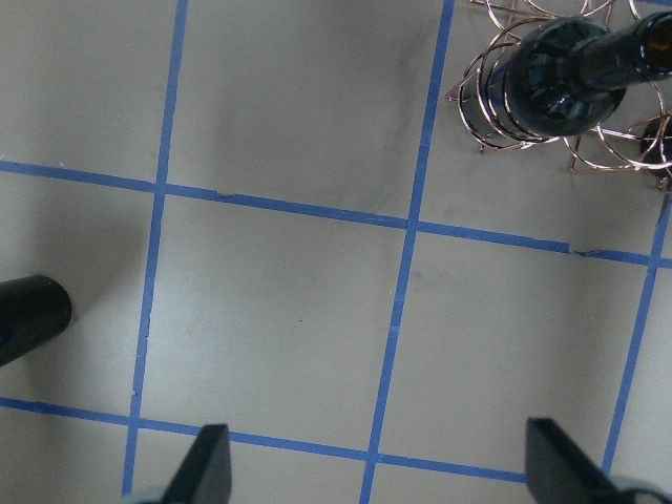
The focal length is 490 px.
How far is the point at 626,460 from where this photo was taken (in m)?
0.49

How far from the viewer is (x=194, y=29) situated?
449mm

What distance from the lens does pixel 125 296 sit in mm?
478

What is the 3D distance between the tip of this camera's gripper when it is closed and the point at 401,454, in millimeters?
370

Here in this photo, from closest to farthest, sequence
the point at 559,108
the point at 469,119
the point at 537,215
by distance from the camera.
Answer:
the point at 559,108
the point at 469,119
the point at 537,215

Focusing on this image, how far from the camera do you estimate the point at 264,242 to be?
1.544ft

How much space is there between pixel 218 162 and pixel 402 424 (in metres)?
0.32

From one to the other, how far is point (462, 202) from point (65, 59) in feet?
1.30

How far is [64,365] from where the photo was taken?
48.7 cm

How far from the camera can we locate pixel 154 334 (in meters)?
0.48

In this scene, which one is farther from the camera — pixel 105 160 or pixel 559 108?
pixel 105 160

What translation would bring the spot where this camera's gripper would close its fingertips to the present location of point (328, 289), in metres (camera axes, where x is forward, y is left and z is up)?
(0.316, 0.025, 0.021)

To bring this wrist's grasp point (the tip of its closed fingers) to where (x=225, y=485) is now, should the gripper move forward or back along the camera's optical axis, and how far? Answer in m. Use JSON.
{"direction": "back", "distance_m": 0.021}

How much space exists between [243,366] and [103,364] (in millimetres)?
141

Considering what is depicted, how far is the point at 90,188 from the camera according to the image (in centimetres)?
46.6

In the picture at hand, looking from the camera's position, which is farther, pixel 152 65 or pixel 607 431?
pixel 607 431

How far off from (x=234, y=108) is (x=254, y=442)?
0.33 m

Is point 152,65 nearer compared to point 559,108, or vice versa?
point 559,108

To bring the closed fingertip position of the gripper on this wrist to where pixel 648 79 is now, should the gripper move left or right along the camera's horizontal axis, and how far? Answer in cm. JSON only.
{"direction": "right", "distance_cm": 12.6}

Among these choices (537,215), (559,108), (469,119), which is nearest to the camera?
(559,108)

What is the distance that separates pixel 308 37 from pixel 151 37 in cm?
14.5

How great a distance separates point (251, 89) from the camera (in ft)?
1.49

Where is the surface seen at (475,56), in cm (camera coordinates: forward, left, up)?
(44.8, -12.3, 17.8)

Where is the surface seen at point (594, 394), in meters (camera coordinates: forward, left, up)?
(0.485, -0.253, -0.146)

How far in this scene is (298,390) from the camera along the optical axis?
488mm

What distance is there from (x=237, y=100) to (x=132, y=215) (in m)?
0.15

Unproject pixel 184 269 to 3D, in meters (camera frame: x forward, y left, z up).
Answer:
(0.475, 0.154, -0.020)
